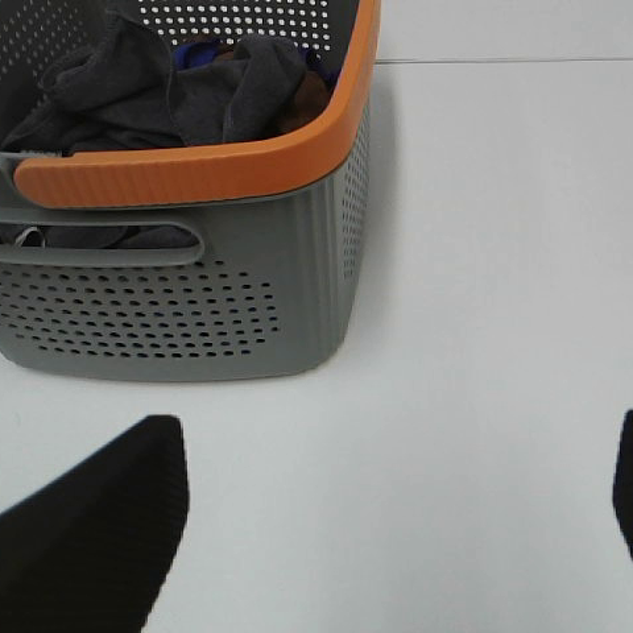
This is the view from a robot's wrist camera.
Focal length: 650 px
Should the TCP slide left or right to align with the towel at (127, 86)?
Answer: The towel at (127, 86)? left.
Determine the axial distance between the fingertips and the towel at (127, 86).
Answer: 14.9 in or so.
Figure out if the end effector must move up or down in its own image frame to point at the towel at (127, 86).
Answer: Up, as the camera sees it.
